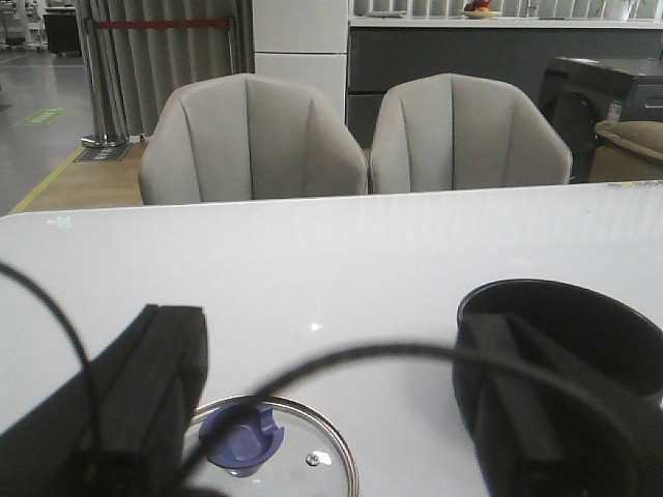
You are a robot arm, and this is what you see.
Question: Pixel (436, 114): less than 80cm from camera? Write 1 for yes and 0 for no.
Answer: 0

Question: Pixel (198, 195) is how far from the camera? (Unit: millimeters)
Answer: Approximately 1093mm.

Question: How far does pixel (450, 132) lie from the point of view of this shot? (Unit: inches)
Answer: 48.7in from the camera.

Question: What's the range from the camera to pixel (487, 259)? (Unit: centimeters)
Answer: Depth: 72.9cm.

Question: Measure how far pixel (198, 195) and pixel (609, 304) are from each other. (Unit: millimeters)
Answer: It comes to 836mm.

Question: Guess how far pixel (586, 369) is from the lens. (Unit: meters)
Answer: Roughly 0.086m.

